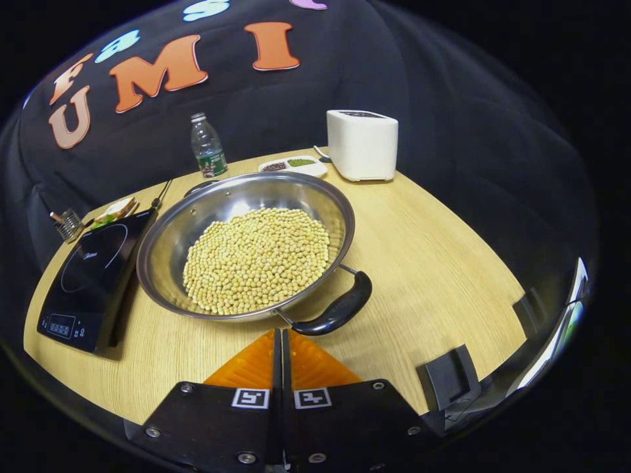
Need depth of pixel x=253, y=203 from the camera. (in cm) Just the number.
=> 30.0
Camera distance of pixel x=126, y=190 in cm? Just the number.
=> 54.1
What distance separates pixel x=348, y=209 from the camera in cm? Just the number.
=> 20.8
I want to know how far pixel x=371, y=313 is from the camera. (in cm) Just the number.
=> 19.6
